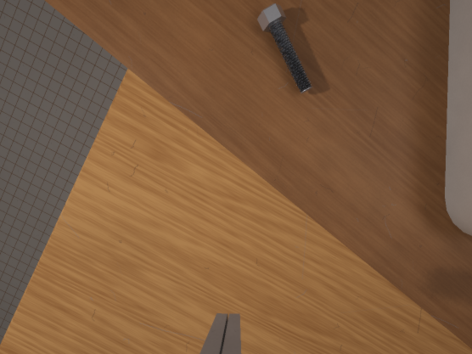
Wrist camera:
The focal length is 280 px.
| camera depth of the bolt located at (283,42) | 15.3 cm. |
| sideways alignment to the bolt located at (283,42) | Right: 2.5 cm. |
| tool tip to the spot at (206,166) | 9.7 cm. |
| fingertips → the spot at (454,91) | 17.1 cm. |
